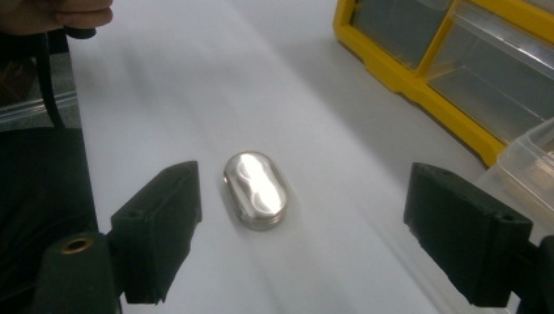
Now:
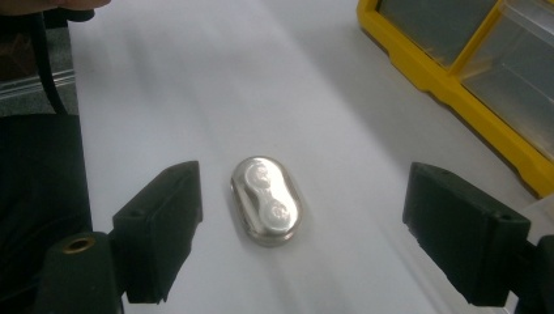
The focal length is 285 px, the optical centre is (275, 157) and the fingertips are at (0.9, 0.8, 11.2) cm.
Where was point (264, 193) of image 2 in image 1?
[254, 183]
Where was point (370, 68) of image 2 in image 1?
[347, 75]
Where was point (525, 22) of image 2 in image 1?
[475, 30]
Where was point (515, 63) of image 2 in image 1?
[473, 65]
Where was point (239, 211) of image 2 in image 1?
[232, 199]
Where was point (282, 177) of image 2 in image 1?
[271, 169]
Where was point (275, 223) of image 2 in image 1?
[264, 208]
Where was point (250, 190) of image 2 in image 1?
[241, 181]
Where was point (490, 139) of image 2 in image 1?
[456, 131]
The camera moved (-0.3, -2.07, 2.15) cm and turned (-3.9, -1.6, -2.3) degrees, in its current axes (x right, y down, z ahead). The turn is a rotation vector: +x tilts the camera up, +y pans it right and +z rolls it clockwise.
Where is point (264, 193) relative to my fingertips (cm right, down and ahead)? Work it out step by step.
In image 1: (254, 183)
Lens distortion: small
With the camera's turn undone = (254, 183) rotated by (3.9, 1.6, 2.3) degrees = (261, 163)
Parallax in y = 163 - 193 = -30 px
Pixels from centre = 163 - 157 = 6 px
Depth = (focal length * move down - pixels from centre * move ahead) / parallax = (285 * (-2.07) - 6 * 2.15) / (-30) = (-589.95 - 12.9) / (-30) = -602.85 / (-30) = 20.1 cm
Right of the camera = (x - centre x) * depth / focal length = (264 - 275) * 20.1 / 285 = -0.8 cm
Down from the camera = (y - centre y) * depth / focal length = (193 - 157) * 20.1 / 285 = 2.5 cm
From the fingertips = (right, down, depth) - fingertips = (-0.8, 2.5, 20.1) - (0.9, 0.8, 11.2) = (-1.7, 1.7, 8.9) cm
Would closing now pinch that exact spot? no
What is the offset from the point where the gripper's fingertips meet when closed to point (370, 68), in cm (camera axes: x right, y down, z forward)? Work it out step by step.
In image 1: (347, 75)
Lens distortion: small
With the camera's turn undone = (347, 75) rotated by (3.9, 1.6, 2.3) degrees = (361, 56)
Parallax in y = 56 - 68 = -12 px
Pixels from centre = 56 - 157 = -101 px
Depth = (focal length * move down - pixels from centre * move ahead) / parallax = (285 * (-2.07) - (-101) * 2.15) / (-12) = (-589.95 - (-217.15)) / (-12) = -372.8 / (-12) = 31.1 cm
Right of the camera = (x - centre x) * depth / focal length = (370 - 275) * 31.1 / 285 = 10.4 cm
Down from the camera = (y - centre y) * depth / focal length = (68 - 157) * 31.1 / 285 = -9.7 cm
From the fingertips = (right, down, depth) - fingertips = (10.4, -9.7, 31.1) - (0.9, 0.8, 11.2) = (9.5, -10.5, 19.9) cm
Would closing now pinch that exact spot? no
